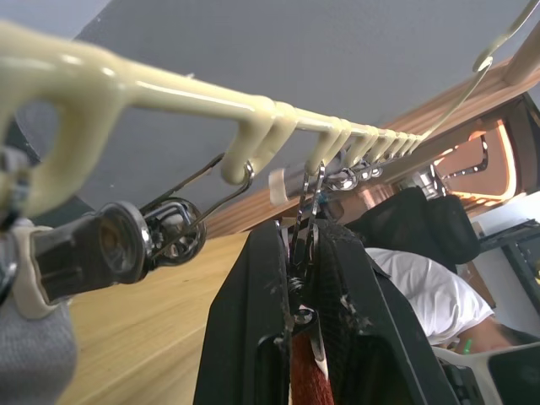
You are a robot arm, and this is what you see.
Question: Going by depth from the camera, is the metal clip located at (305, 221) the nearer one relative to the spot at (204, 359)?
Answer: no

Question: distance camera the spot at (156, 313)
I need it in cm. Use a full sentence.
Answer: The spot at (156, 313) is at a depth of 33.9cm.

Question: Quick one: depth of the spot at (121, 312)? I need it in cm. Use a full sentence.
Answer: From where the picture was taken, the spot at (121, 312) is about 30.5cm away.

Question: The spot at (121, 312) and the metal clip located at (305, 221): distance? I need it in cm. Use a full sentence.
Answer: In the real scene, the spot at (121, 312) and the metal clip located at (305, 221) are separated by 27.4cm, point to point.

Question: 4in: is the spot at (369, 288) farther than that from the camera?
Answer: no

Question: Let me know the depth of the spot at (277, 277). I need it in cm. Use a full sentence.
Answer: The estimated depth of the spot at (277, 277) from the camera is 6.9cm.

